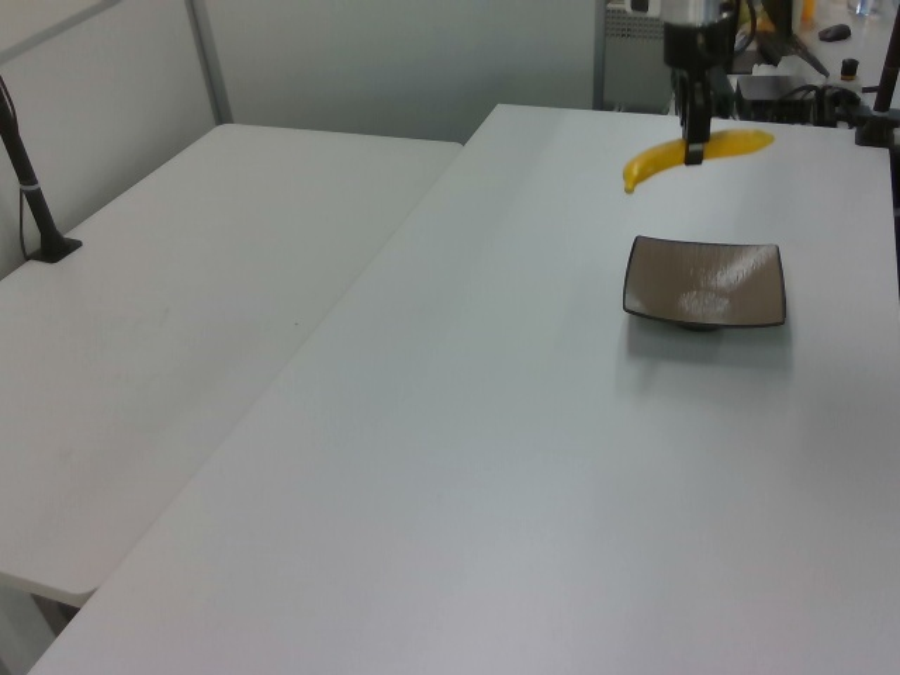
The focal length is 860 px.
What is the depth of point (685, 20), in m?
0.991
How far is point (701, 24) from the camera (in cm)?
100.0
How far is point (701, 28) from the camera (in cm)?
103.8
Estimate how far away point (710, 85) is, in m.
1.049
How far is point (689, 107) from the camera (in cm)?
102.1
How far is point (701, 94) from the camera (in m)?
1.024
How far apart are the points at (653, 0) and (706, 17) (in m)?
0.073
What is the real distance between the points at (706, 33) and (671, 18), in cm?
4.4
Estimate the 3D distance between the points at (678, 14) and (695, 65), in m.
0.063
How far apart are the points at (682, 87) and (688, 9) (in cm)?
10.1
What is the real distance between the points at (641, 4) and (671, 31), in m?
0.056
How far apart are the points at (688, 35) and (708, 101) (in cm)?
8.0
